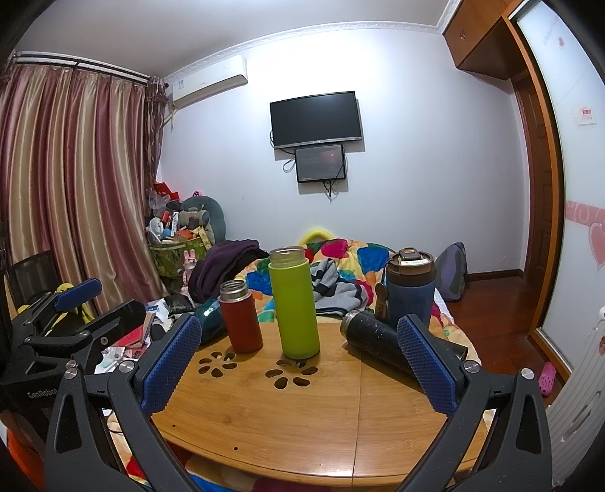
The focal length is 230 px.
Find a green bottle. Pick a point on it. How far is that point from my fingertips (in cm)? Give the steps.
Where the fingertips would meet: pixel (299, 315), depth: about 12.9 cm
Green bottle: pixel (288, 267), depth: about 32.6 cm
Forward = object depth - fingertip depth = 32.6 - 12.9 = 19.7 cm
Right of the fingertips: about -1.4 cm
Down from the fingertips: about -1.4 cm
Total distance = sqrt(forward^2 + right^2 + down^2) = sqrt(19.7^2 + (-1.4)^2 + (-1.4)^2) = 19.8 cm
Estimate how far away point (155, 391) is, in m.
0.06
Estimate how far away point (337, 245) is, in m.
1.07
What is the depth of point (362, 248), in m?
1.09
